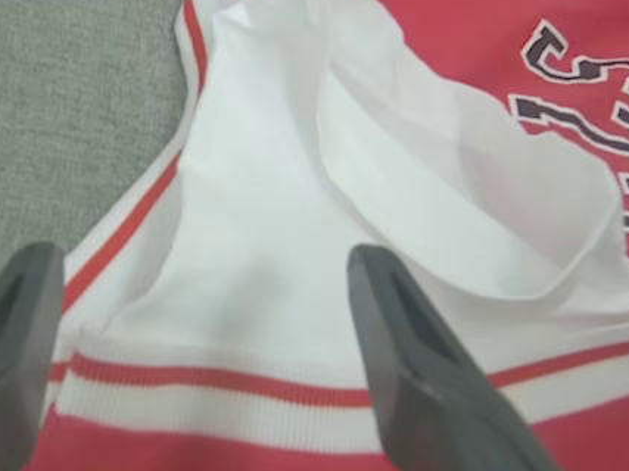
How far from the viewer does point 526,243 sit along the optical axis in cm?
18.1

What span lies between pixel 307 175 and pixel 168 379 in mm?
58

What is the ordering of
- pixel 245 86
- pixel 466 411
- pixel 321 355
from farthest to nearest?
pixel 245 86 > pixel 321 355 > pixel 466 411

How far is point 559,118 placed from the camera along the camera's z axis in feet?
0.785

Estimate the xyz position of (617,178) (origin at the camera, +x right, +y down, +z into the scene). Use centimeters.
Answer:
(9.3, -1.8, 24.1)

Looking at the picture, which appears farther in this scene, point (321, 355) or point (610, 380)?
point (610, 380)

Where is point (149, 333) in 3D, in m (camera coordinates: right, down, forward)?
(-0.029, 0.017, 0.124)

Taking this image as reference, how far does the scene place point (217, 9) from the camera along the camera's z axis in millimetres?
180

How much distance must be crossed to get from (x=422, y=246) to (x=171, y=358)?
68 millimetres

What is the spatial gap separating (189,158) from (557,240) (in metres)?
0.090

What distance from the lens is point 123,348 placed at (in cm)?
12.1

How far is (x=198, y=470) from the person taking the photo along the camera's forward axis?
4.98 inches

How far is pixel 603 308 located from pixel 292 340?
82 mm

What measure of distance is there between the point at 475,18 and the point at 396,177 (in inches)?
3.73

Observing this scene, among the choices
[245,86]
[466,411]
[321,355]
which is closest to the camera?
[466,411]

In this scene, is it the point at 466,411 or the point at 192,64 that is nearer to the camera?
the point at 466,411

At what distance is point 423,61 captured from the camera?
221 millimetres

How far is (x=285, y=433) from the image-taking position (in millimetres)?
134

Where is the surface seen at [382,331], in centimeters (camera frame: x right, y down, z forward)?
(0.8, 1.2, 9.4)

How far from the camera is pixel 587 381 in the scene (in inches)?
6.85

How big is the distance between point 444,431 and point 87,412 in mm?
65

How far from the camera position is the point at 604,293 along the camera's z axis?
0.182 meters

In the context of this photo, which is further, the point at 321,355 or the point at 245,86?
the point at 245,86
